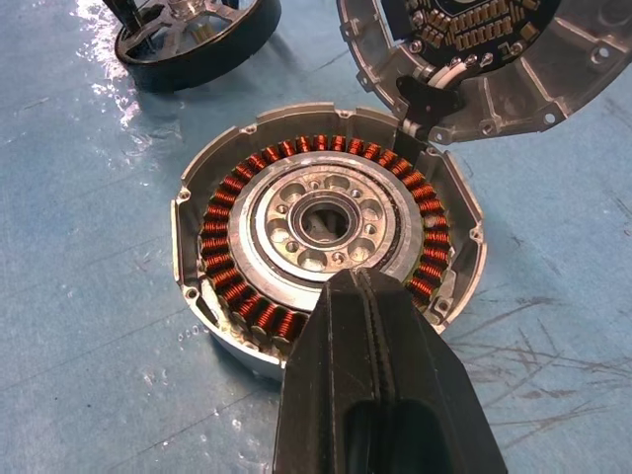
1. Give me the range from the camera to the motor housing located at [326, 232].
13.1 cm
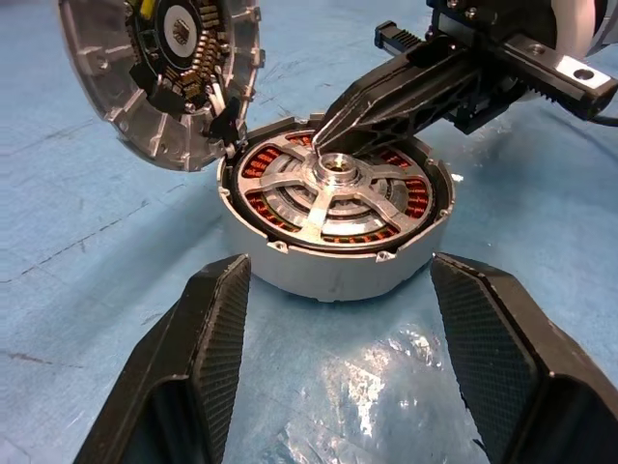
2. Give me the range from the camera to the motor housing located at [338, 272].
12.4 cm
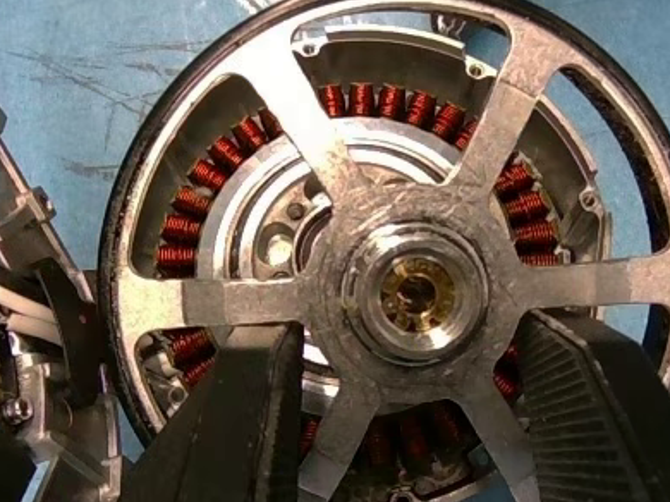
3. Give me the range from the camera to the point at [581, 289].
10.1 cm
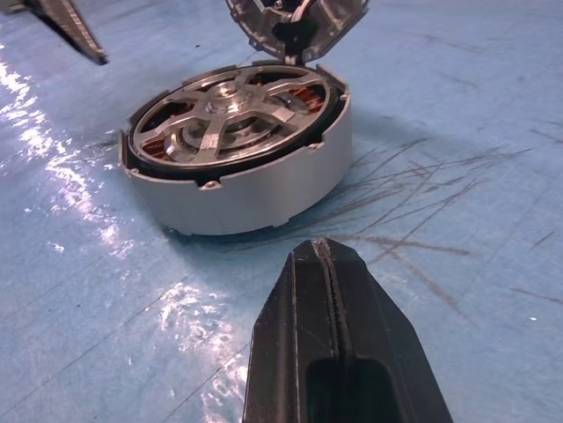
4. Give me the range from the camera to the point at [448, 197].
13.1 cm
